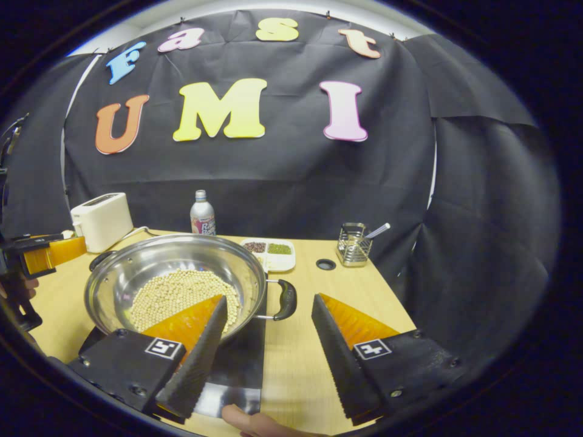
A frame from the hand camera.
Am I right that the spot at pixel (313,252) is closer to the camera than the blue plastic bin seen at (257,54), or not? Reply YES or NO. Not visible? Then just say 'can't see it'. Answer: can't see it
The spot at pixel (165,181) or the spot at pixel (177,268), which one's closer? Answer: The spot at pixel (177,268)
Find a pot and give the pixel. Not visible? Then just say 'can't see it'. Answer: (170,267)
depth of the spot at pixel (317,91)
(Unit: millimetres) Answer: 608 millimeters
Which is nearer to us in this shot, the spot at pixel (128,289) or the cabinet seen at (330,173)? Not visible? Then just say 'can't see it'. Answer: can't see it
